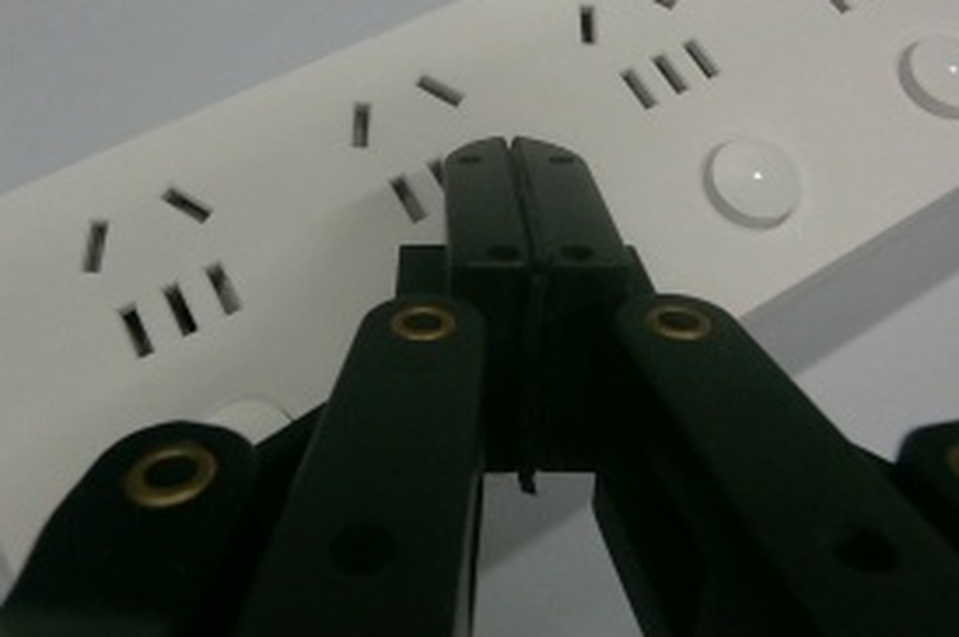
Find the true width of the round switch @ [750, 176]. about 0.015 metres
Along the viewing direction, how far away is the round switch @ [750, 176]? about 0.117 metres
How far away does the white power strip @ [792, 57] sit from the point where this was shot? about 0.128 metres
